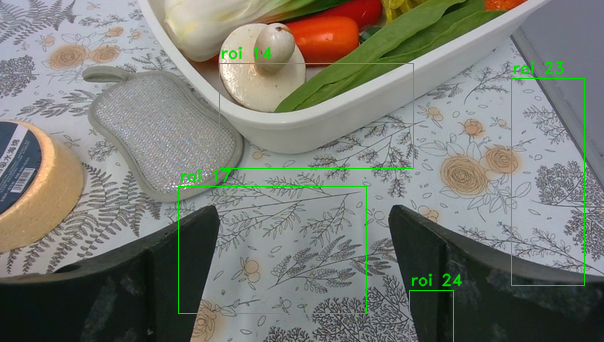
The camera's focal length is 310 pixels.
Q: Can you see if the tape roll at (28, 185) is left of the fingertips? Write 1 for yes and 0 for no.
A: 1
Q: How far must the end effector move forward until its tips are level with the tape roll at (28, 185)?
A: 51 millimetres
